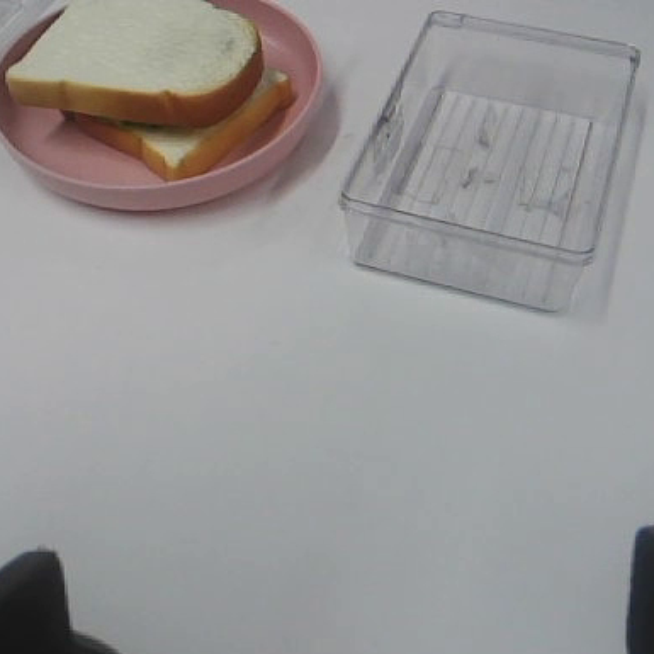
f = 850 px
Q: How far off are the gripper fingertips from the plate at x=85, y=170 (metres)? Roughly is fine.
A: The fingertips are 0.45 metres from the plate at x=85, y=170.
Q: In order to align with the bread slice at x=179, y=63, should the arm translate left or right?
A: The answer is left.
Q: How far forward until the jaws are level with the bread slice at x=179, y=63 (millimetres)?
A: 425 millimetres ahead.
